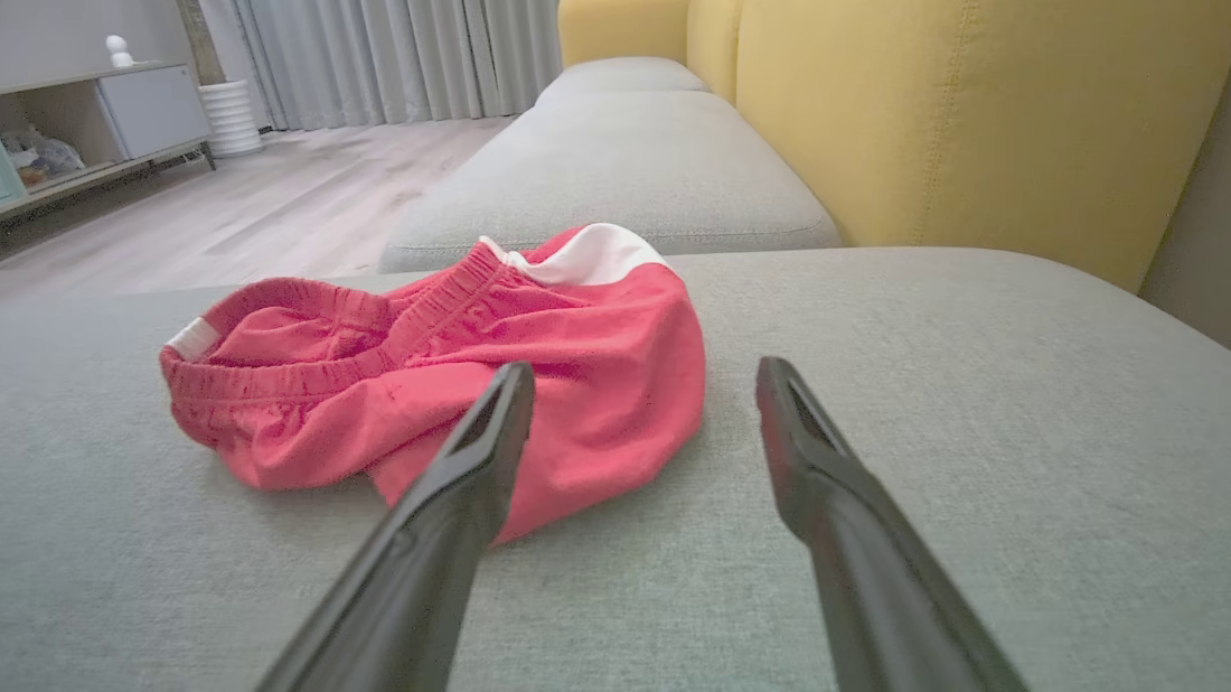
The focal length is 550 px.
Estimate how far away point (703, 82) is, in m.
1.888
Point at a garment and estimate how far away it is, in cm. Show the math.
Pixel: (326, 376)
Edges: (204, 444), (702, 350)
Size in the image = √((702 − 204)² + (444 − 350)²) = 507 px
Physical size ≈ 22.3 cm
Depth = focal length × physical size ÷ size in the image = 550 × 22.3 ÷ 507 = 24.2 cm
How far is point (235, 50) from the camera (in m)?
3.188
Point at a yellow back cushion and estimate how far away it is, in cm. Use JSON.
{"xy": [992, 33], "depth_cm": 48.8}
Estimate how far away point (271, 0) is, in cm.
317.3
